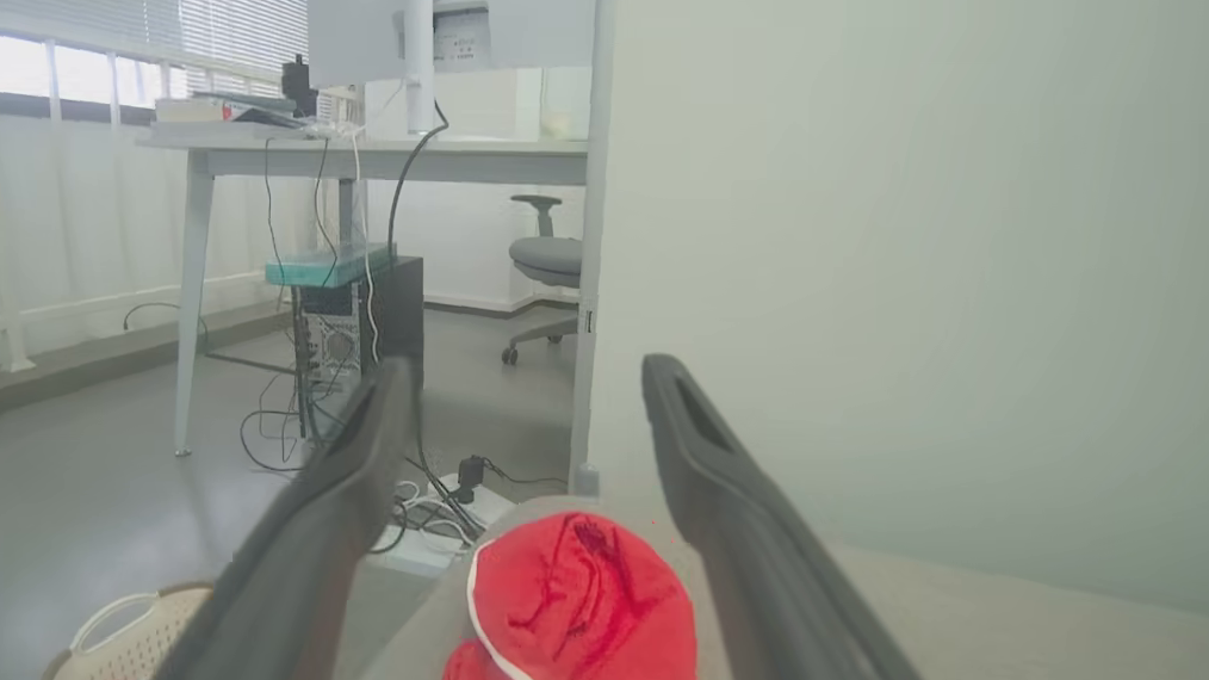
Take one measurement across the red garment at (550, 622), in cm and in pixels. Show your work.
Real size ~ 14.7 cm
Edge pixels: (472, 622), (693, 622)
Size in the image = 693 - 472 = 221 px
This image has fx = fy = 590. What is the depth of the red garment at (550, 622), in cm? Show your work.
Depth = focal length * real size / size in the image = 590 * 14.7 / 221 = 39.2 cm
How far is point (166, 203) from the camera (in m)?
2.408
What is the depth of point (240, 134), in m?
1.151
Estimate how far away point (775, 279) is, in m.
0.818
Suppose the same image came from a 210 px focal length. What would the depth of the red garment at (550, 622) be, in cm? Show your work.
Depth = focal length * real size / size in the image = 210 * 14.7 / 221 = 14.0 cm
